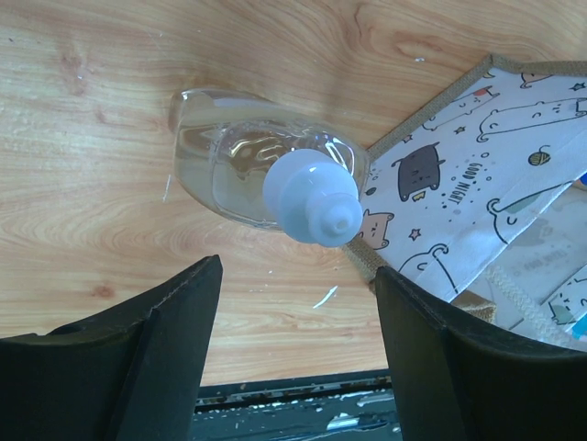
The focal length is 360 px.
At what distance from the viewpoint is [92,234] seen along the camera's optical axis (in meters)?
0.274

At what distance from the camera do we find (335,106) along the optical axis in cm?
29.9

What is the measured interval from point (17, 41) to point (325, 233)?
0.235 metres

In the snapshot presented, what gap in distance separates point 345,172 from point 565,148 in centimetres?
17.3

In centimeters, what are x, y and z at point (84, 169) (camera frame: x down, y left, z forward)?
(-3.9, 15.4, 25.5)

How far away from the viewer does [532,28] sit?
1.089 ft

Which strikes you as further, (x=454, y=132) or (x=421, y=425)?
(x=454, y=132)

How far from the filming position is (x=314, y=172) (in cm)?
11.6

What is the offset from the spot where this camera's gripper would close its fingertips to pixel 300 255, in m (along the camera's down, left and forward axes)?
(0.012, -0.002, 0.198)

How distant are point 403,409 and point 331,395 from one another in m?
0.385

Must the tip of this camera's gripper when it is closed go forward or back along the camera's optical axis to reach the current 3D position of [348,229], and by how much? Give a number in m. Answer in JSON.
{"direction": "back", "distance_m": 0.037}

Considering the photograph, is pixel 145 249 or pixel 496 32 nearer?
pixel 145 249

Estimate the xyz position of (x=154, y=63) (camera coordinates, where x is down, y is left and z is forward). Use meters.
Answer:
(-0.109, 0.099, 0.243)

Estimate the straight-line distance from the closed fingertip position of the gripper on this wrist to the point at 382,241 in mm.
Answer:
124

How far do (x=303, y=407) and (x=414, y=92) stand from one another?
0.378 meters

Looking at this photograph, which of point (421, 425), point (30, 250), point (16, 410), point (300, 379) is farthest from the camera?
point (300, 379)

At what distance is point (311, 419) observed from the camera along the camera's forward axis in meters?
0.454

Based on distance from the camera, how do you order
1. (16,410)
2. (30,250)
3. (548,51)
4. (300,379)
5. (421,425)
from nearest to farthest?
(16,410), (421,425), (30,250), (548,51), (300,379)

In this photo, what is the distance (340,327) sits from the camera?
40.5 centimetres

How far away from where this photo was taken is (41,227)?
10.24 inches

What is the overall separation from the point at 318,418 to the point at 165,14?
18.24 inches

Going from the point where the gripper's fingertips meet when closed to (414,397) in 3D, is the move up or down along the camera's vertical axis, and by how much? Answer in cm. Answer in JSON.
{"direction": "down", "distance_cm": 2.7}

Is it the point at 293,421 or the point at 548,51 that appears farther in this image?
the point at 293,421

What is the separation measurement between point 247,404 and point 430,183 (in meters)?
0.321

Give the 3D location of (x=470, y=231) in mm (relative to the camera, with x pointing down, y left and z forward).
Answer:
(5, -104, 216)

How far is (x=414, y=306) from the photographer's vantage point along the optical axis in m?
0.096

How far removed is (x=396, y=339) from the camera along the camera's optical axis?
0.112 meters
